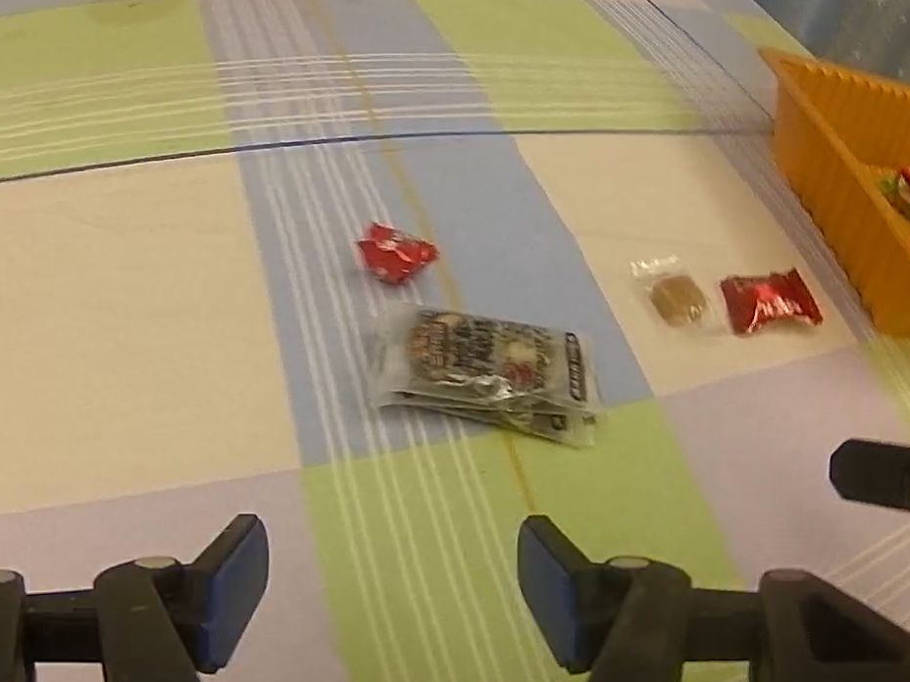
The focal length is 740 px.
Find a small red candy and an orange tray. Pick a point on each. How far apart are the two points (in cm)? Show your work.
Small red candy: pixel (393, 251), depth ≈ 29.9 cm
Orange tray: pixel (836, 203), depth ≈ 35.5 cm
Gap across the image ≈ 25.4 cm
Depth gap = 35.5 - 29.9 = 5.6 cm
Straight-line distance = √(gap across the image² + depth gap²) = √(25.4² + 5.6²) = 26.0 cm
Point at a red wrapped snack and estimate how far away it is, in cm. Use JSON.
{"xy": [768, 304], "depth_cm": 31.8}
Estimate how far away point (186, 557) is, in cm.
22.4
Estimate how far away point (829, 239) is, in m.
0.375
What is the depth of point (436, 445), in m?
0.263
